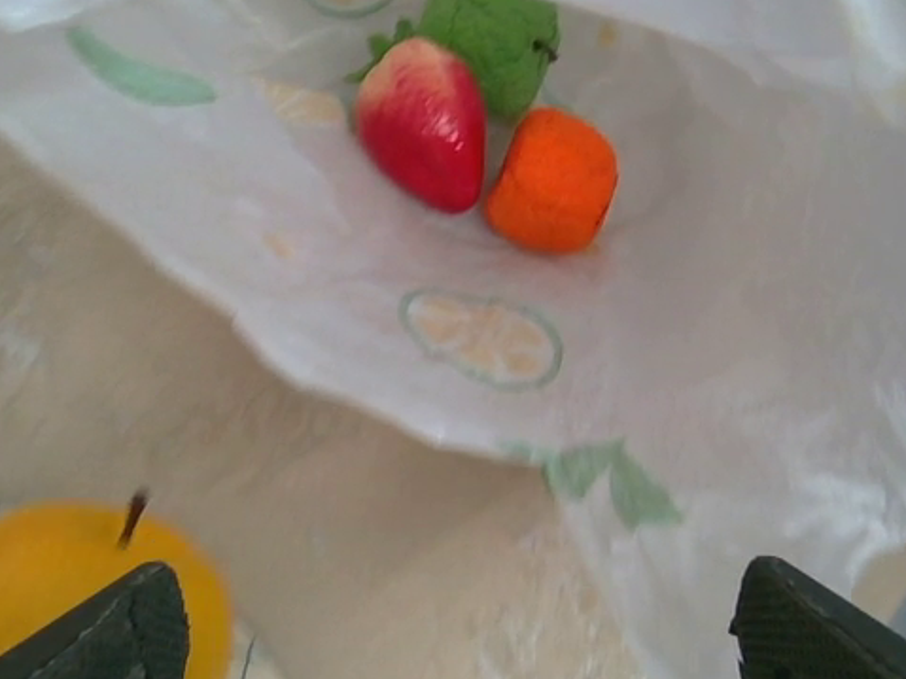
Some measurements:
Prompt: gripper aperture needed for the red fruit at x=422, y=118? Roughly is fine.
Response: approximately 0.06 metres

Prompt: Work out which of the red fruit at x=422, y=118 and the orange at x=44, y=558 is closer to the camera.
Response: the orange

